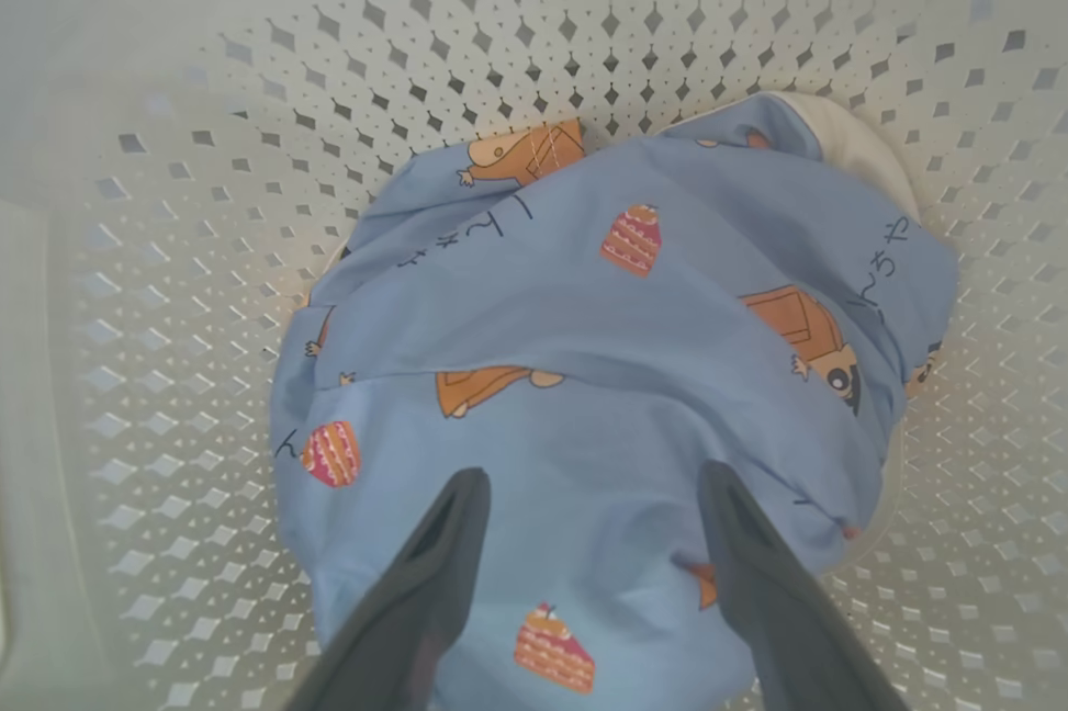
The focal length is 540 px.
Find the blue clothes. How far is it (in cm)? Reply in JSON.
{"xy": [610, 330], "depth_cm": 14.3}
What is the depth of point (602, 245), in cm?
15.8
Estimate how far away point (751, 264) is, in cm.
16.1
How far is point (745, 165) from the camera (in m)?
0.175
